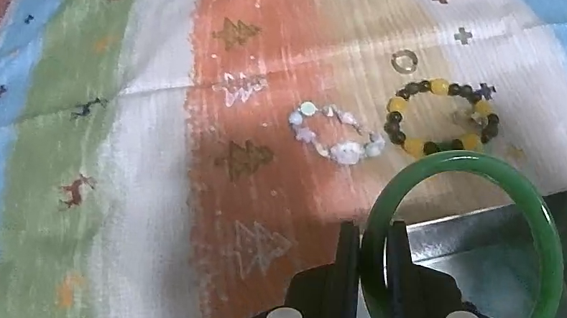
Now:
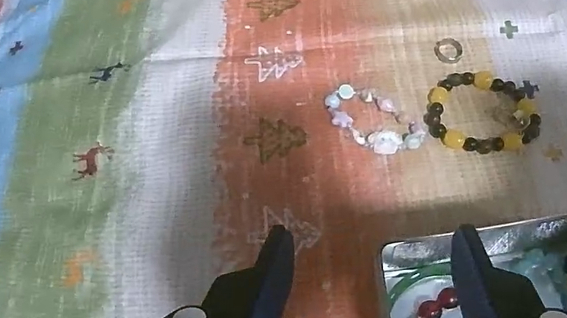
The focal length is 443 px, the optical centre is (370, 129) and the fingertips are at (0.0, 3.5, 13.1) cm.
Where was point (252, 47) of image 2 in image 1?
[219, 74]
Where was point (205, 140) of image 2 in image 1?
[180, 165]
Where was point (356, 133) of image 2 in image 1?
[319, 146]
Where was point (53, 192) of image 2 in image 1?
[42, 223]
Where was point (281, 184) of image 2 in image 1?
[251, 199]
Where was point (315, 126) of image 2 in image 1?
[280, 143]
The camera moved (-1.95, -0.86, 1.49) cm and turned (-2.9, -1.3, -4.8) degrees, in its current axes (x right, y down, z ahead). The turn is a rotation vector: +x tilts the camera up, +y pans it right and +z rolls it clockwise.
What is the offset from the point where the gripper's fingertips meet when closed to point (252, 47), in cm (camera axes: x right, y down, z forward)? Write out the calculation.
In image 1: (219, 74)
Lens distortion: too large to triangulate
Estimated depth ≈ 32.9 cm
Right of the camera ≈ -9.1 cm
Down from the camera ≈ -6.4 cm
Offset = (right, down, depth) - fingertips = (-9.1, -6.4, 32.9) - (0.0, 3.5, 13.1) = (-9.1, -9.9, 19.8) cm
Between the fingers? no
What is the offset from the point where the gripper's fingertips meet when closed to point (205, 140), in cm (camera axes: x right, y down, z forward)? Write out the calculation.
In image 1: (180, 165)
Lens distortion: too large to triangulate
Estimated depth ≈ 28.4 cm
Right of the camera ≈ -11.1 cm
Down from the camera ≈ 0.7 cm
Offset = (right, down, depth) - fingertips = (-11.1, 0.7, 28.4) - (0.0, 3.5, 13.1) = (-11.1, -2.8, 15.3) cm
Between the fingers? no
